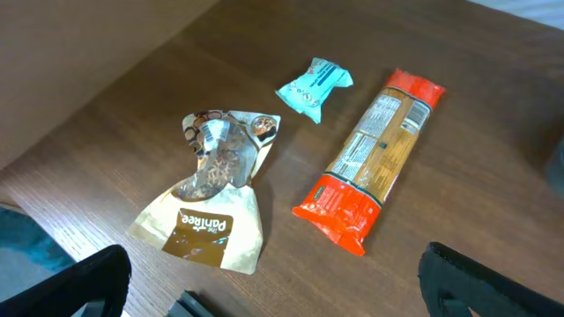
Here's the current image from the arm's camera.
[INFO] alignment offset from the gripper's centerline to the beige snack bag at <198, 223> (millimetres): 102 left, 150 down
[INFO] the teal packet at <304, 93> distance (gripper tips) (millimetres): 355
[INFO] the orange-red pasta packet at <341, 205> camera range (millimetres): 348
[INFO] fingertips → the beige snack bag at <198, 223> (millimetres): 274
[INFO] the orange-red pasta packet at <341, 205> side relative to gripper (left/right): right
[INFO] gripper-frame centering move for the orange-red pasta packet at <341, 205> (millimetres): 71 right, 132 down
